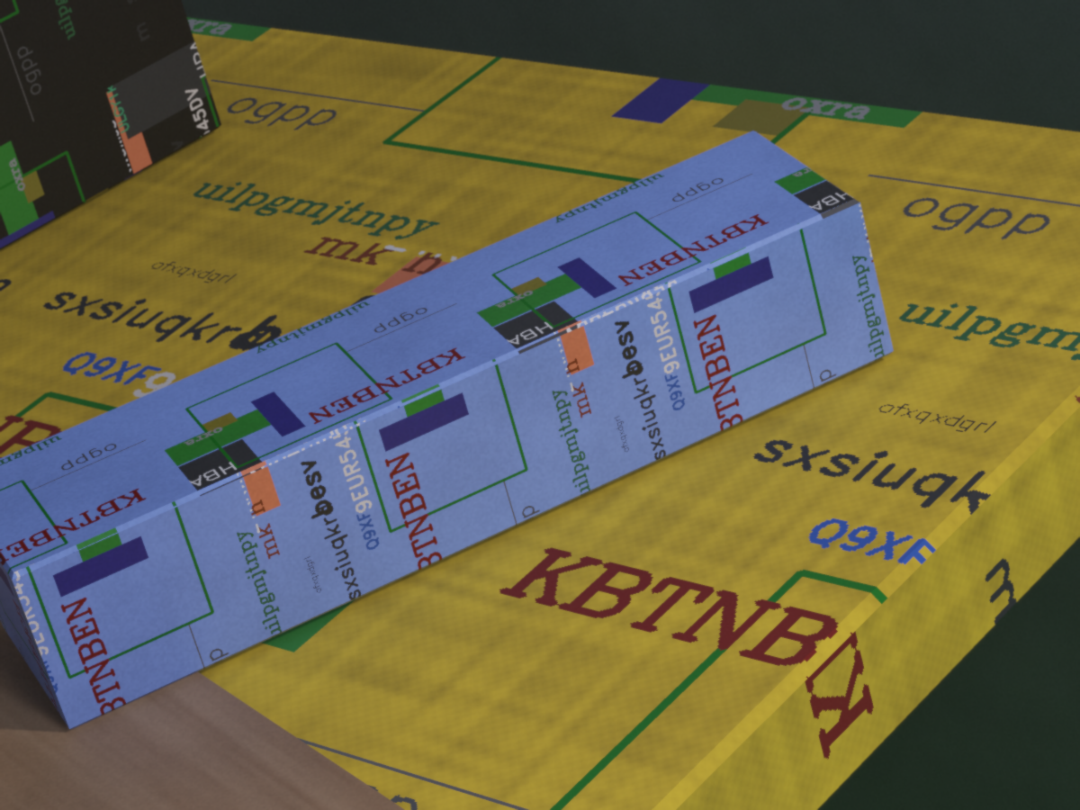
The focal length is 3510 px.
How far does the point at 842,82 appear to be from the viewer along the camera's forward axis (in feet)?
3.05

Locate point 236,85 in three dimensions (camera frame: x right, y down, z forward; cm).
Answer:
(-7.6, -8.0, 88.1)

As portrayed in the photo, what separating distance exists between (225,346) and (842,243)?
15.6 cm

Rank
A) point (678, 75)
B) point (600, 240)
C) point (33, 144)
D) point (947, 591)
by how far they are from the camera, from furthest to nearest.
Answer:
point (678, 75) > point (33, 144) > point (600, 240) > point (947, 591)

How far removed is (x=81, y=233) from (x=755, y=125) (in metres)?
0.16

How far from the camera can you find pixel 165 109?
2.777 ft

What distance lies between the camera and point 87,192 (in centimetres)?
83.9

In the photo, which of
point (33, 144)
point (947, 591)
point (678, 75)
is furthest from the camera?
point (678, 75)

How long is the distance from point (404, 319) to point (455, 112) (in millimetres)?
171

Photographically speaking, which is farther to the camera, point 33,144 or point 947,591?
point 33,144

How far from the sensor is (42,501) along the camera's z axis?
2.122ft

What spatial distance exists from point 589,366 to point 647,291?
18 millimetres

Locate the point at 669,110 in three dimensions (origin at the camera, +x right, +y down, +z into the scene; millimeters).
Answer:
(30, -68, 809)

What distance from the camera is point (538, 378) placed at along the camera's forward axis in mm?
656

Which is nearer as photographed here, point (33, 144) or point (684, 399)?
point (684, 399)

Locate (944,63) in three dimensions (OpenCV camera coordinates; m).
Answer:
(0.104, -0.088, 0.902)

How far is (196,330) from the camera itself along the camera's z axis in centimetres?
77.2

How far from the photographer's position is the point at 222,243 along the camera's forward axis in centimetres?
80.6

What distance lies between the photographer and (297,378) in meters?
0.66

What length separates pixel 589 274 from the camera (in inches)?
26.41

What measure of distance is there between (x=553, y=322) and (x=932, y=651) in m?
0.09

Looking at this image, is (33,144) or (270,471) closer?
(270,471)

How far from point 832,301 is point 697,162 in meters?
0.04
